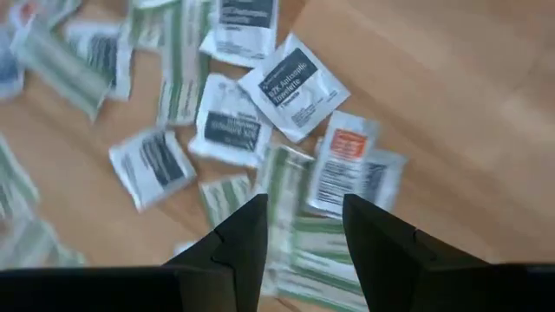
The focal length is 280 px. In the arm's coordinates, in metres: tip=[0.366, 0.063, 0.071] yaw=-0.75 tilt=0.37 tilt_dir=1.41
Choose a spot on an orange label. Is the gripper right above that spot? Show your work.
Orange label: pixel (348, 142)
Going straight down, the gripper lands at: (323, 179)
Gap right in the picture ≈ 0.015 m
Gap up in the picture ≈ 0.024 m
Picture right, in the arm's axes = (cos(yaw), sin(yaw)) = (cos(-0.75), sin(-0.75)) = (0.732, -0.682)
Picture up, in the arm's axes = (-sin(yaw), cos(yaw)) = (0.682, 0.732)
Move = gap right × picture right + gap up × picture up = 0.015 × (0.732, -0.682) + 0.024 × (0.682, 0.732) = (0.027, 0.007) m
New position = tip + move = (0.366, 0.063) + (0.027, 0.007) = (0.393, 0.070) m
Distance to move = √(0.027² + 0.007²) = 0.028 m
Lined up (within 0.02 m)? 0.028 ≥ 0.02, so no
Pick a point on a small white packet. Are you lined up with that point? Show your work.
Small white packet: pixel (296, 90)
Going straight down, the gripper lands at: (323, 179)
Gap right in the picture ≈ -0.018 m
Gap up in the picture ≈ 0.058 m
Picture right, in the arm's axes = (cos(yaw), sin(yaw)) = (cos(-0.75), sin(-0.75)) = (0.732, -0.682)
Picture up, in the arm's axes = (-sin(yaw), cos(yaw)) = (0.682, 0.732)
Move = gap right × picture right + gap up × picture up = -0.018 × (0.732, -0.682) + 0.058 × (0.682, 0.732) = (0.026, 0.055) m
New position = tip + move = (0.366, 0.063) + (0.026, 0.055) = (0.392, 0.118) m
Distance to move = √(0.026² + 0.055²) = 0.061 m
Lined up (within 0.02 m)? 0.061 ≥ 0.02, so no
